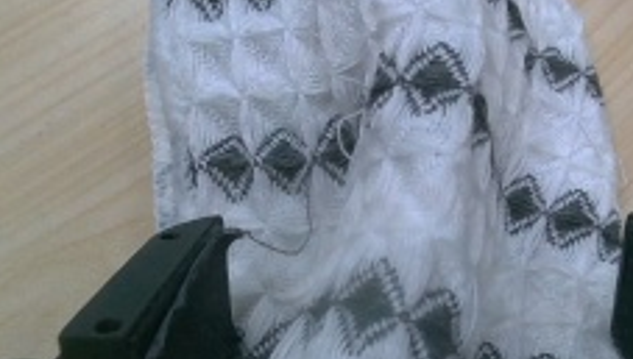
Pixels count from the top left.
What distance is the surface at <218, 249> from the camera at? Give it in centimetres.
8.8
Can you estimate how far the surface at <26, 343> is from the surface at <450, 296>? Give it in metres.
0.092
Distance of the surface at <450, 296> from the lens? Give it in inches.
3.0
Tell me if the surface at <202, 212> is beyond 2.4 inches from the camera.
yes
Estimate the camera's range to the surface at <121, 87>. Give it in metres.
0.154
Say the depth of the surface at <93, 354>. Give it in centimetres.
6.3
